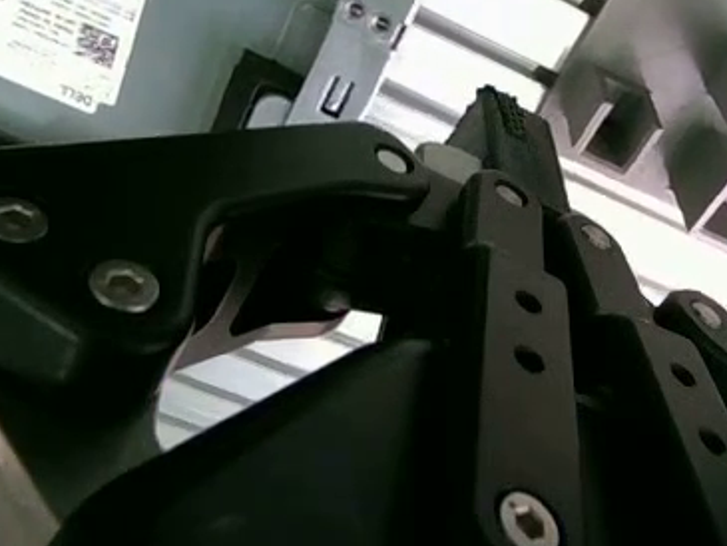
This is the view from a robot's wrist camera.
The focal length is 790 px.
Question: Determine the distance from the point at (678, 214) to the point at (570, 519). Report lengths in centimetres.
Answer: 36.1 centimetres.

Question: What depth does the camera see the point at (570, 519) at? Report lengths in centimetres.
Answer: 6.9 centimetres.

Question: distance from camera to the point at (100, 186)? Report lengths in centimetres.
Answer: 9.0 centimetres.

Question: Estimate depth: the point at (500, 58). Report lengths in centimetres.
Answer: 35.6 centimetres.

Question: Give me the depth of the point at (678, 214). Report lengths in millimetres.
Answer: 396 millimetres.

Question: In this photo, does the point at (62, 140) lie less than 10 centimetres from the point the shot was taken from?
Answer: No.

